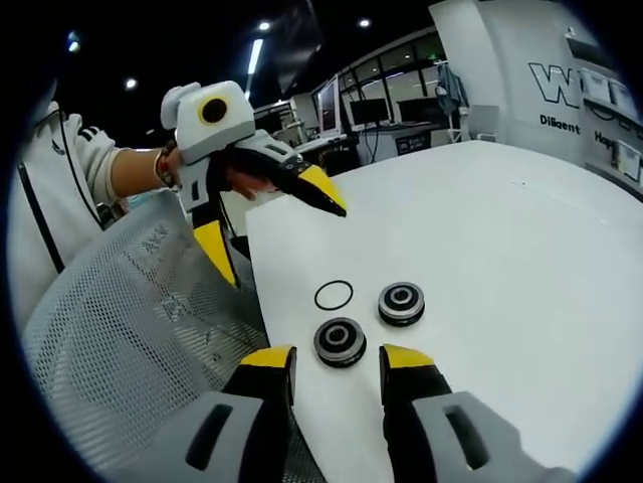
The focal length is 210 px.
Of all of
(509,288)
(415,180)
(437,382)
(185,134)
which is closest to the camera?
(437,382)

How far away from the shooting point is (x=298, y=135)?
3.960 meters

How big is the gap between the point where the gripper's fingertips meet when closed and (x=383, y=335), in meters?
0.066

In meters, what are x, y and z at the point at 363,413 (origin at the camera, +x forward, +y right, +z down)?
(0.119, 0.024, 0.120)

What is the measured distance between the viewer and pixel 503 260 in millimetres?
193

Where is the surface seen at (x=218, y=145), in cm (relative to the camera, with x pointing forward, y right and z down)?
(15.9, -10.2, -9.3)

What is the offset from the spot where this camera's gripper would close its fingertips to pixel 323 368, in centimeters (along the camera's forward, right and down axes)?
(3.4, -1.0, 4.1)

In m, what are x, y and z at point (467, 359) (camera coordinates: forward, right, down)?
(0.126, 0.109, 0.089)

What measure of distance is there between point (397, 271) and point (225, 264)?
181mm

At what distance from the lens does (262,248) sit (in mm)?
373

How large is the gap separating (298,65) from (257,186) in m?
0.776

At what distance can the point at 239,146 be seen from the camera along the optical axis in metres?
0.170

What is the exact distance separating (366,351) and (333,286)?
0.312 ft

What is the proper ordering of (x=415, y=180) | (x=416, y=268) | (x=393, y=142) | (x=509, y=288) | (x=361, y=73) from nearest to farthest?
(x=509, y=288) < (x=416, y=268) < (x=415, y=180) < (x=393, y=142) < (x=361, y=73)

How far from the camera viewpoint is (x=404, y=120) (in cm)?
279.8

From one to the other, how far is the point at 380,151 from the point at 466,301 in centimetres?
220.8

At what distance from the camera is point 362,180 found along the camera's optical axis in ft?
1.814

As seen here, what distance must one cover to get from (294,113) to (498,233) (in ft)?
17.301

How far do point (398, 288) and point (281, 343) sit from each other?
0.125 meters

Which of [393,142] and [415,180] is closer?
[415,180]

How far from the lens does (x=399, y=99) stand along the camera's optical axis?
311.1 centimetres

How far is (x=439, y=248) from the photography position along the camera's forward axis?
248mm

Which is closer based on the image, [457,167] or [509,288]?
[509,288]

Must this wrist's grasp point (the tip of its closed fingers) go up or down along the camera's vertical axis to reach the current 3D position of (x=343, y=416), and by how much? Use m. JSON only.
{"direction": "down", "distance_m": 0.062}

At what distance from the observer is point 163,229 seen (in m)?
0.211

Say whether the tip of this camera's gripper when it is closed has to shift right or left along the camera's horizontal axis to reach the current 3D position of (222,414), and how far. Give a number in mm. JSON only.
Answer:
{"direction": "left", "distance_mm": 39}

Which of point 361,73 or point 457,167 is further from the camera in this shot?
point 361,73
